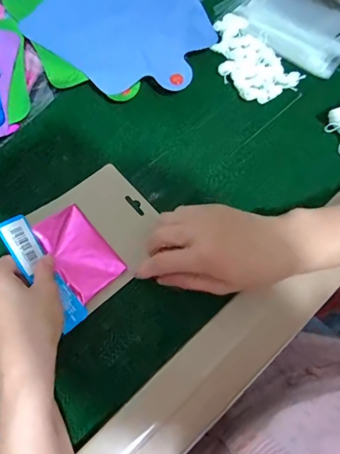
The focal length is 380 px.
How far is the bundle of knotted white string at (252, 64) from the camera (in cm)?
47.2
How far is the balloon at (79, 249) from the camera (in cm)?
36.8
